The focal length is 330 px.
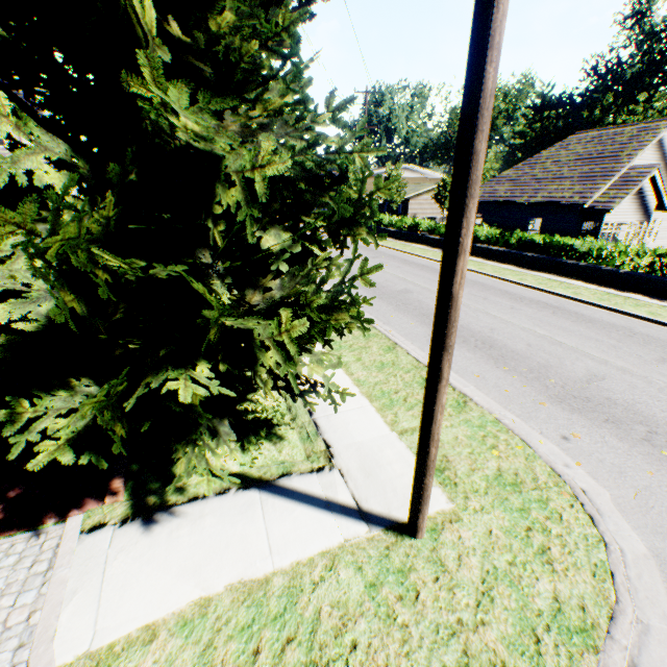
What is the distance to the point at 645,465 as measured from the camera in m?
5.08

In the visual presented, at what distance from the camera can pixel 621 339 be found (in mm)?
9641

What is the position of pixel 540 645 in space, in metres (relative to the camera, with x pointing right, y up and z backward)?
(1.84, -2.78, -2.97)

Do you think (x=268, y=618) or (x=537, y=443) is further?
(x=537, y=443)

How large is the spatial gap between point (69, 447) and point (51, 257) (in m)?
1.79

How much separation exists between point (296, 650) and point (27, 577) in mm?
2991

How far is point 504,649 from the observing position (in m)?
2.94

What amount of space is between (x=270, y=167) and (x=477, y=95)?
1.49 meters

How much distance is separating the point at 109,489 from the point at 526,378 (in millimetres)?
8034

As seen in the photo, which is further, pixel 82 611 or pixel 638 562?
pixel 638 562

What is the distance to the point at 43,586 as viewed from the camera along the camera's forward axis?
3.46 m

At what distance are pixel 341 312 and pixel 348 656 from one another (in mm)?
3139

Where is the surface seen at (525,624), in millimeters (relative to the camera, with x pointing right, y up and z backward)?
(1796, -2721, -3115)

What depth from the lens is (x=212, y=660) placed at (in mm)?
2863

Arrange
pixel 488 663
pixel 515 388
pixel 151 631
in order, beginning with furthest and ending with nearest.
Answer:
pixel 515 388 → pixel 151 631 → pixel 488 663

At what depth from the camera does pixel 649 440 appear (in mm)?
5609

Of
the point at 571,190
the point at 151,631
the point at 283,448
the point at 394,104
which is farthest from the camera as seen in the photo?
the point at 394,104

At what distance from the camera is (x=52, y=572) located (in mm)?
3533

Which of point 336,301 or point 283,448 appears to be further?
point 283,448

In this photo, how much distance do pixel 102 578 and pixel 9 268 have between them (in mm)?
3189

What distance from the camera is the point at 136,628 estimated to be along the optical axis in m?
3.07

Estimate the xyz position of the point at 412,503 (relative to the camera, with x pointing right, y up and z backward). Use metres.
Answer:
(0.89, -1.92, -3.75)

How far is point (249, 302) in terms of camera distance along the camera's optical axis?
372cm
